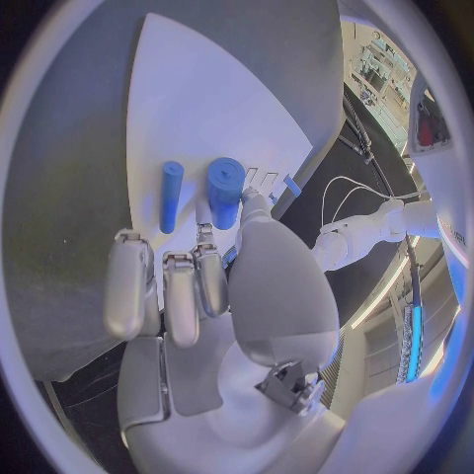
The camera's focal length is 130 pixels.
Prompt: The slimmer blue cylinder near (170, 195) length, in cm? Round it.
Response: That's around 5 cm.

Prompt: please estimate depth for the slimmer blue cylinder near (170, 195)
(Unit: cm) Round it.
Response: Somewhere near 8 cm.

